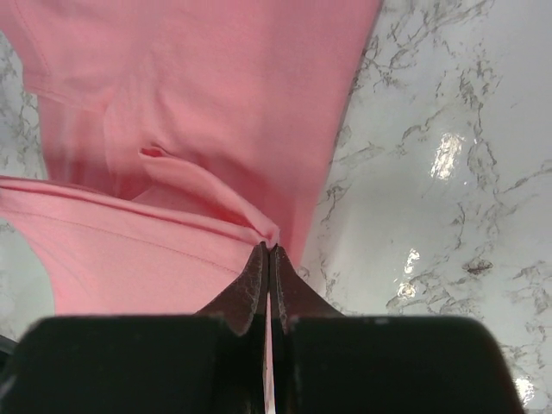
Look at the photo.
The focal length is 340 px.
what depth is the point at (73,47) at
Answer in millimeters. It's 195 millimeters away.
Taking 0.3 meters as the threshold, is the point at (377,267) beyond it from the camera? no
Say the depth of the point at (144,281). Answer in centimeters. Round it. Roughly 22 centimeters from the viewpoint.
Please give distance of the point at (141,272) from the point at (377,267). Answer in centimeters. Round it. About 15 centimeters.
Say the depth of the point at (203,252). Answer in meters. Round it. The depth is 0.19 meters.
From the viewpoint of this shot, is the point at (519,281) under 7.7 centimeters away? no
